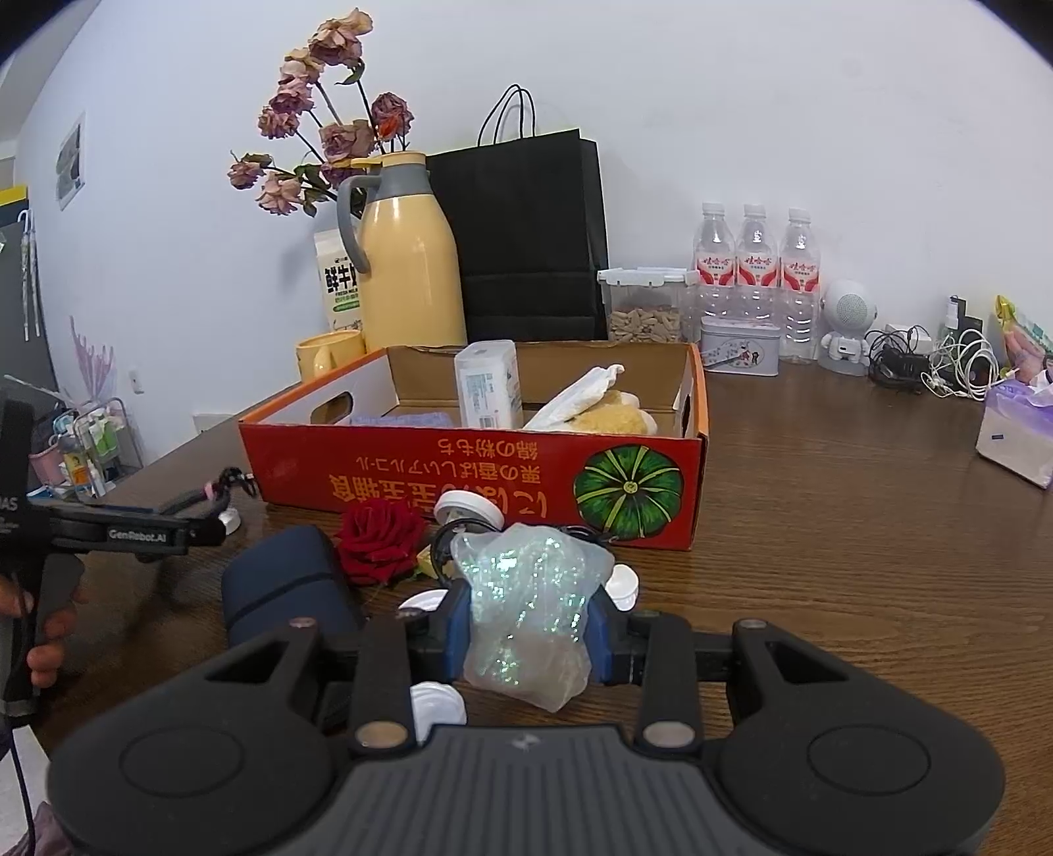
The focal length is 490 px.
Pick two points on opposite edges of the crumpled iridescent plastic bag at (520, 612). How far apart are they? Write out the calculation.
Physical size ≈ 5.1 cm
Edge pixels: (503, 694), (540, 526)
Size in the image = √((540 - 503)² + (694 - 526)²) = 172 px
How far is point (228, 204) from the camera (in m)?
0.89
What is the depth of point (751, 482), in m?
0.34
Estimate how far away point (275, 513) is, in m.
0.35
